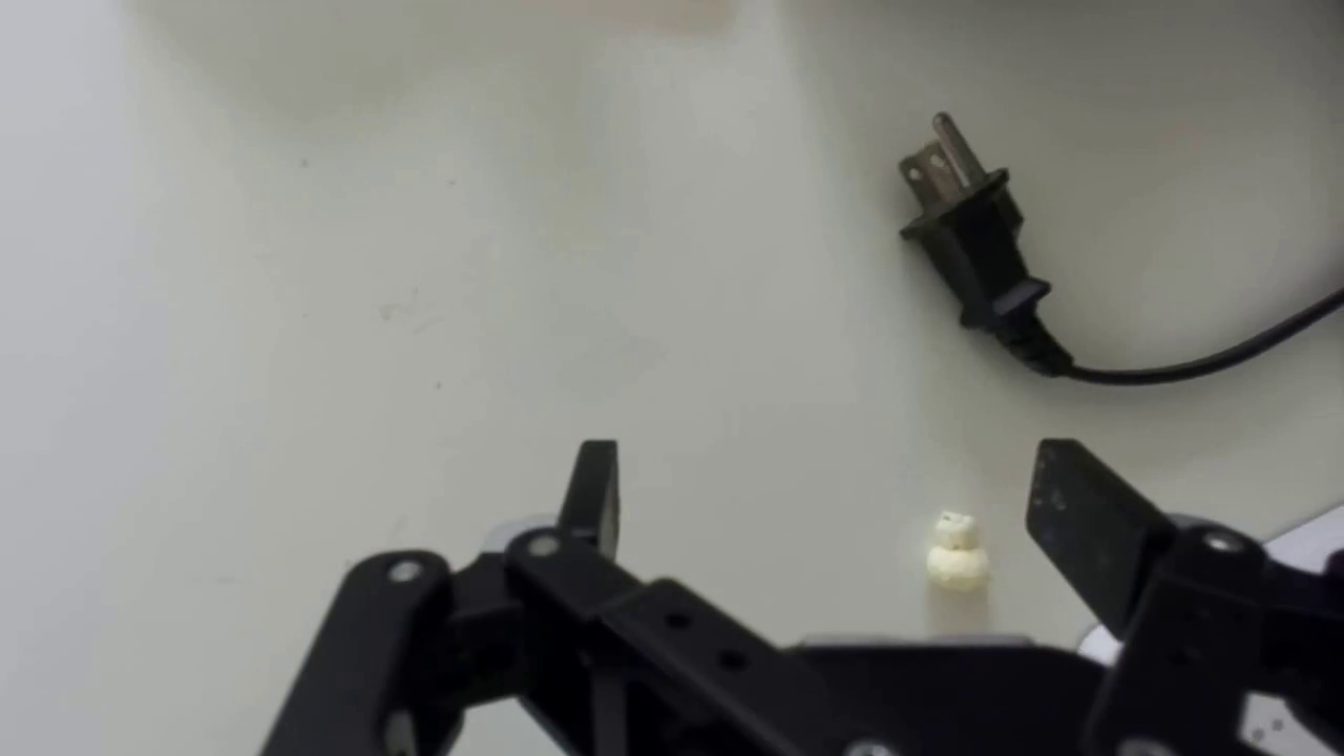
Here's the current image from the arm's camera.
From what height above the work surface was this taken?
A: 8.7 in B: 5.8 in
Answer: A
